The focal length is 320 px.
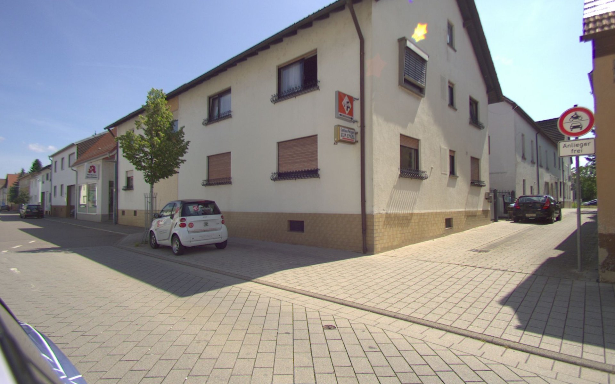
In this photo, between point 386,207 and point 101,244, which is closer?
point 386,207

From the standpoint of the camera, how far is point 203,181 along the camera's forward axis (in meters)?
15.0

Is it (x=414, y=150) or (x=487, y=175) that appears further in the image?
(x=487, y=175)

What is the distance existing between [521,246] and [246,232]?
920 centimetres

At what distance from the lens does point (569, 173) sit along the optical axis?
126ft

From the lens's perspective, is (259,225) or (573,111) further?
(259,225)

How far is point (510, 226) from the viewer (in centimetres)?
1449

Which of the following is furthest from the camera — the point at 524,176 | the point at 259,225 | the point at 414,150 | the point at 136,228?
the point at 524,176

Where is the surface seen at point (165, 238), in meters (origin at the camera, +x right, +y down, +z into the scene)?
(-4.10, 1.40, 9.55)

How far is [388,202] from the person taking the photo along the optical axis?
9162mm

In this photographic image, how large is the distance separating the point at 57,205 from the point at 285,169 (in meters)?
39.5

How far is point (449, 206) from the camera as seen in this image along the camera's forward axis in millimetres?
12422

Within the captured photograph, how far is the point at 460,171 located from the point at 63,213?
40.5 metres

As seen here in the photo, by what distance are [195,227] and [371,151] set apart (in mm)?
5376

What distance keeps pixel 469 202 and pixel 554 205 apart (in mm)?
5687

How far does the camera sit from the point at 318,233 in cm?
1001

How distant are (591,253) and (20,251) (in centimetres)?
1526

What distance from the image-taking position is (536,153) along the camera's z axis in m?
25.5

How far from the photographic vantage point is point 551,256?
7.57 metres

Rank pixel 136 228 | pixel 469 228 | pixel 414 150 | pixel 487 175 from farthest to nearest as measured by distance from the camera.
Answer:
1. pixel 136 228
2. pixel 487 175
3. pixel 469 228
4. pixel 414 150

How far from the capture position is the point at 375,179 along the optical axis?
343 inches

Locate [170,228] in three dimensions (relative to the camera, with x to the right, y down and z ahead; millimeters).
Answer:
(-3899, 1093, 9456)

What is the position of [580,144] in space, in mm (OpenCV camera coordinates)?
(5623, -920, 6469)
